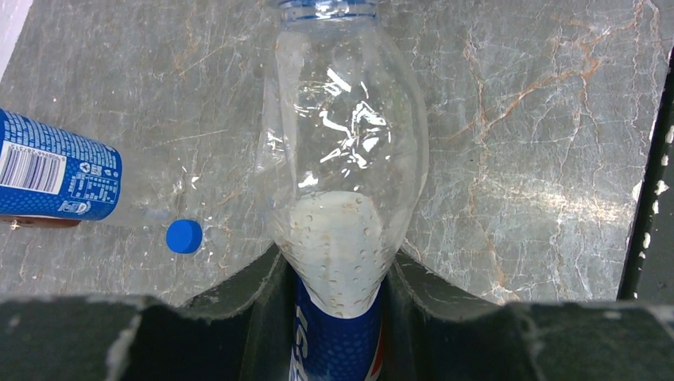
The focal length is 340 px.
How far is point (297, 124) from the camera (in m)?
0.084
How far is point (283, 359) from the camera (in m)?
0.101
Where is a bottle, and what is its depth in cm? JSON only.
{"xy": [342, 158], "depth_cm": 8.3}
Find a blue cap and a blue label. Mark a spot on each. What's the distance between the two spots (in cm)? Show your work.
Blue cap: pixel (183, 233), depth ≈ 29.7 cm
Blue label: pixel (60, 167), depth ≈ 21.7 cm
Gap in the image plane ≈ 6.8 cm
Depth gap = 29.7 − 21.7 = 8.0 cm
Total distance = √(gap in the image plane² + depth gap²) = √(6.8² + 8.0²) = 10.5 cm
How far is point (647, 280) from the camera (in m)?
0.198
